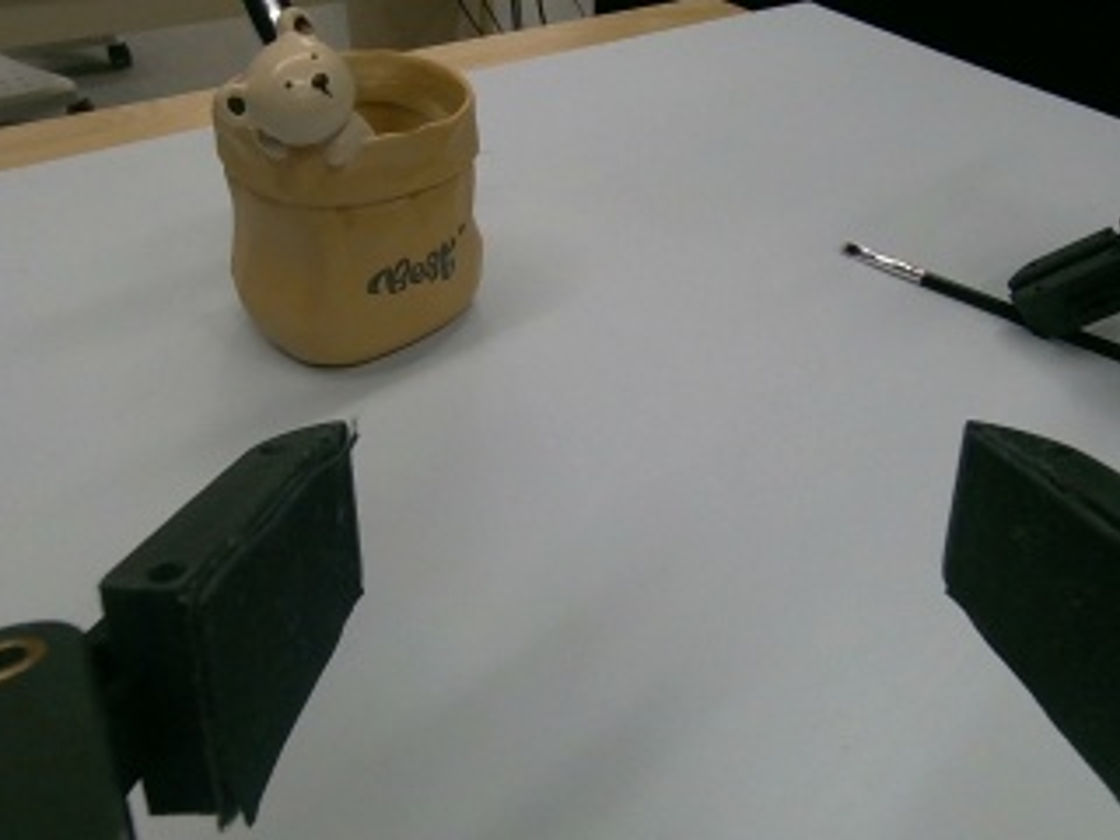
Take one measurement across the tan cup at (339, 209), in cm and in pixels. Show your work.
True size ≈ 7.2 cm
Edges: (237, 222), (470, 194)
Size in the image = √((470 - 237)² + (222 - 194)²) = 235 px
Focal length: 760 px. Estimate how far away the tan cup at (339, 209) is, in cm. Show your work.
Distance = focal length × true size / size in the image = 760 × 7.2 / 235 = 23.3 cm
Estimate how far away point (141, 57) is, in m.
1.909
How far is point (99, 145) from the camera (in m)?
0.388
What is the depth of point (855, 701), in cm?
18.7
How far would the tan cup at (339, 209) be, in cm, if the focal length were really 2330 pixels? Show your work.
Distance = focal length × true size / size in the image = 2330 × 7.2 / 235 = 71.4 cm
